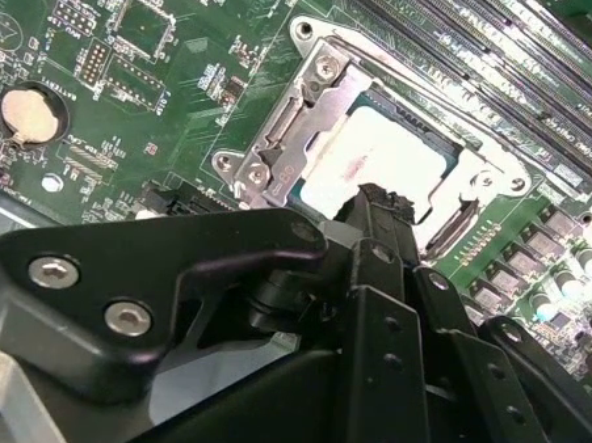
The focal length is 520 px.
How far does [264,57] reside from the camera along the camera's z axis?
18.0 cm

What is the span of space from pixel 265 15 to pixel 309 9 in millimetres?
14

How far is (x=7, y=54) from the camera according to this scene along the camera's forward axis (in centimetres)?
19.2

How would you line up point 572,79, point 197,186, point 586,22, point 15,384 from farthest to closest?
1. point 197,186
2. point 572,79
3. point 586,22
4. point 15,384

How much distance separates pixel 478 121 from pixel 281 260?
0.110m

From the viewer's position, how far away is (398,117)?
17.7 cm

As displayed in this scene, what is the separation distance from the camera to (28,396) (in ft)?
0.224

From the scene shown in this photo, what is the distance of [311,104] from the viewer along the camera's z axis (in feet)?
0.593

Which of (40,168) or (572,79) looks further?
(40,168)

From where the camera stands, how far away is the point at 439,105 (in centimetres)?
17.7

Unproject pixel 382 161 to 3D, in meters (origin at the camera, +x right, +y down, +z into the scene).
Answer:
(0.031, -0.021, 0.183)

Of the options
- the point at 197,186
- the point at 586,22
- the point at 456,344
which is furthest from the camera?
the point at 197,186

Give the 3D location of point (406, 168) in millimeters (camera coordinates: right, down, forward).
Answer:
(39, -19, 183)

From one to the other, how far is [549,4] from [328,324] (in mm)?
122

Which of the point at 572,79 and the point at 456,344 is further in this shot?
the point at 572,79

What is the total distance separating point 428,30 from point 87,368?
0.146m

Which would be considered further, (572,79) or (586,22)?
(572,79)

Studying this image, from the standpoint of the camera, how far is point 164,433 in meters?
0.062

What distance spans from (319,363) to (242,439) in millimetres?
22

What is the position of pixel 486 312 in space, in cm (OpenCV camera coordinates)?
(8.0, 3.8, 21.2)

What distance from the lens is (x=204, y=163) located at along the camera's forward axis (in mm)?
200

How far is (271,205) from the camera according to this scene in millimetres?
201

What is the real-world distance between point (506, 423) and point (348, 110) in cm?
12.5
